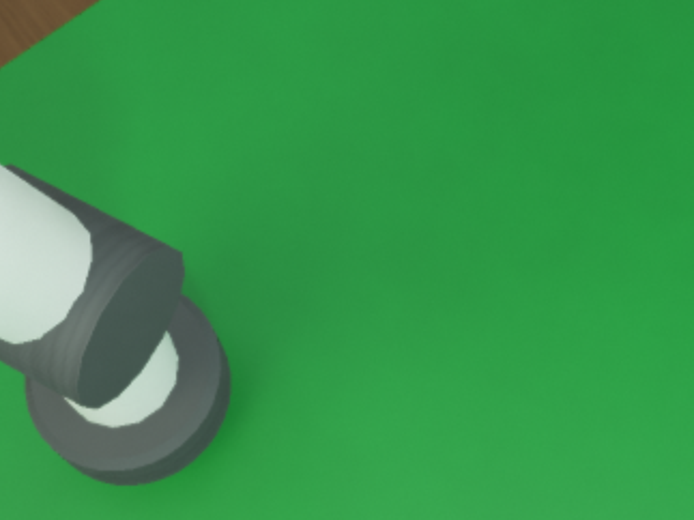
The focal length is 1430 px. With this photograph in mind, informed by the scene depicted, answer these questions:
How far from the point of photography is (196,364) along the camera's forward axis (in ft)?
2.00

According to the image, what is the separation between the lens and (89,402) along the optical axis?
1.657ft

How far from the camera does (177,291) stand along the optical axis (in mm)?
531

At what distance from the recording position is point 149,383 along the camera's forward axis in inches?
22.83

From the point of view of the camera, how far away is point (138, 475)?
61.1 centimetres

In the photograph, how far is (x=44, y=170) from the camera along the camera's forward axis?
0.69 meters

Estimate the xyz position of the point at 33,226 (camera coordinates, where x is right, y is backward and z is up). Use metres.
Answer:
(-0.095, -0.438, 0.010)

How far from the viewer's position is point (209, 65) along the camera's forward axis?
70.3 centimetres

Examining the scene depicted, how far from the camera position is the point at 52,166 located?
69.1 centimetres

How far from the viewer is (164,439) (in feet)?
1.97
